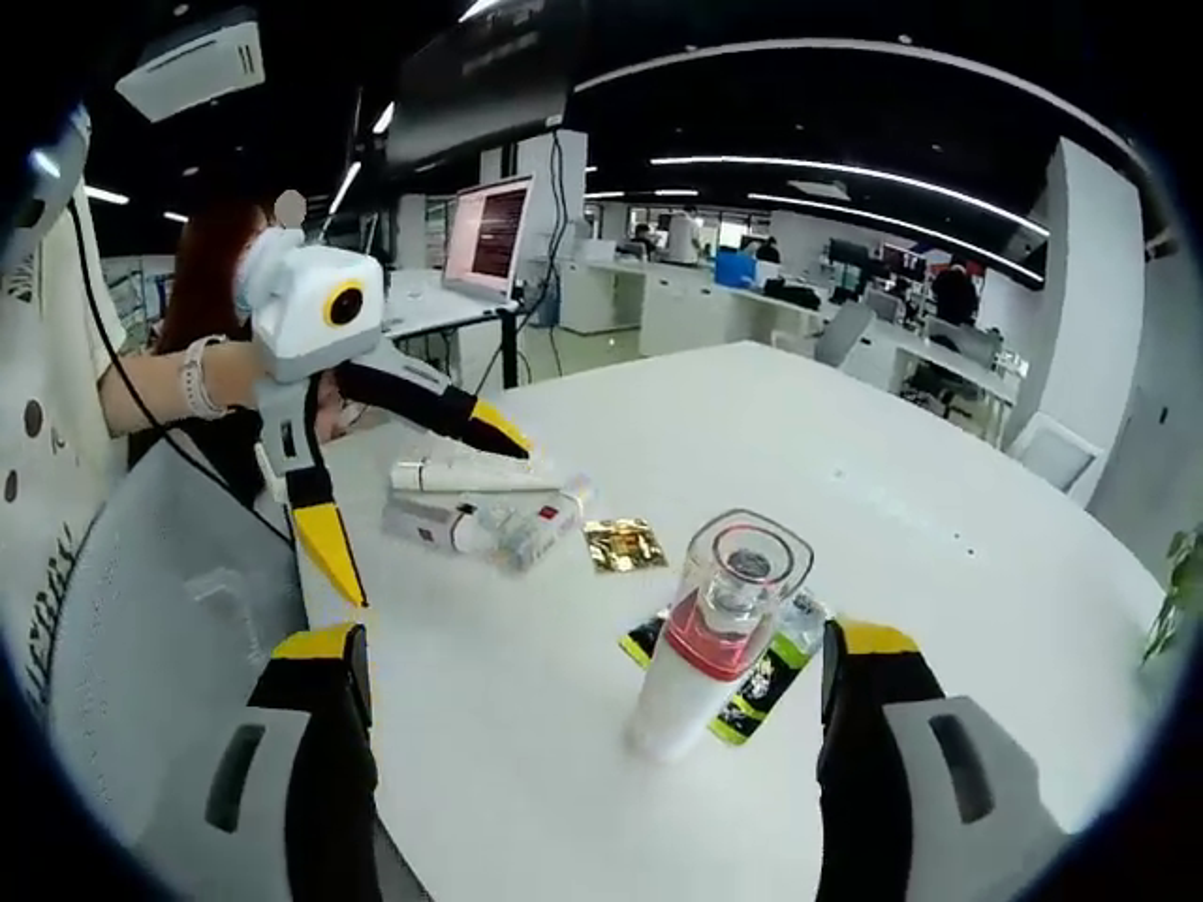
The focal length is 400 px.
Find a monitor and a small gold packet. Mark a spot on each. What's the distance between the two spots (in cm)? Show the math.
Monitor: pixel (491, 211), depth ≈ 65.2 cm
Small gold packet: pixel (624, 545), depth ≈ 35.0 cm
Offset across the image ≈ 59.8 cm
Depth offset = 65.2 - 35.0 = 30.2 cm
Distance = sqrt(offset across the image^2 + depth offset^2) = sqrt(59.8^2 + 30.2^2) = 67.0 cm
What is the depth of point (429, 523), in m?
0.323
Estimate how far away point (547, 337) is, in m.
3.703
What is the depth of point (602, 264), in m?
3.314
